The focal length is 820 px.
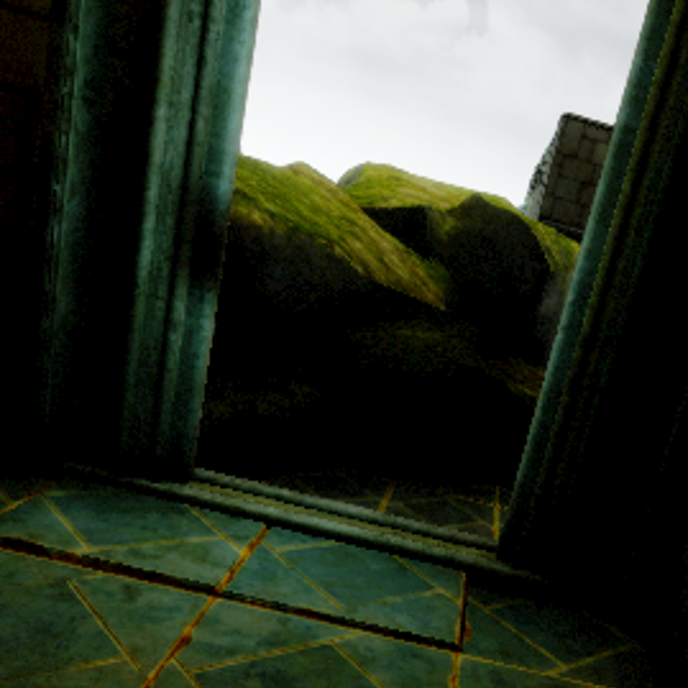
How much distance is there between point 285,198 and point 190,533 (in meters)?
4.40

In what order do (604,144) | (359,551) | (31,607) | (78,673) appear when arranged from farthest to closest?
(604,144) > (359,551) > (31,607) > (78,673)

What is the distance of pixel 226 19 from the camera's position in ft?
14.3

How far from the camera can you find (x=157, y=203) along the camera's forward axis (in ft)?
14.4

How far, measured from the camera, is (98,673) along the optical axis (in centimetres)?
297

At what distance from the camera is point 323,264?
7436mm

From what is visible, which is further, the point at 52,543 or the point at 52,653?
the point at 52,543

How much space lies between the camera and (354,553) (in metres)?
4.27

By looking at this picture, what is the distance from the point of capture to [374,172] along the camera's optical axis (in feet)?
37.5

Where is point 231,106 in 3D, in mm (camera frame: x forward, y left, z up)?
(4409, 480, 1085)

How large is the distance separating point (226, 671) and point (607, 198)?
2.83 meters

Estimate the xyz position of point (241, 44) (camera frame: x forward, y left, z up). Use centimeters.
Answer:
(436, 42, 134)

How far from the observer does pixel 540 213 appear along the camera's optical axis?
17173mm

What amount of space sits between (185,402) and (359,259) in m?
3.52

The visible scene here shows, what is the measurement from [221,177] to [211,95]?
0.36 metres

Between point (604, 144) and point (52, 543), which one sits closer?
point (52, 543)

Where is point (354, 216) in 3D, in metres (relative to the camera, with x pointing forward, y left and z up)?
(9.19, -0.18, 1.27)

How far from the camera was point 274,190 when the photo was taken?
8.00 m

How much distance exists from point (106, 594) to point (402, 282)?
5.38 metres

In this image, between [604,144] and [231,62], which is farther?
[604,144]

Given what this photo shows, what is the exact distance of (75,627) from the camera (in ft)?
10.6

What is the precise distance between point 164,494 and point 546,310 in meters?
6.31

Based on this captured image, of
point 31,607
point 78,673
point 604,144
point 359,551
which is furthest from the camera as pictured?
point 604,144
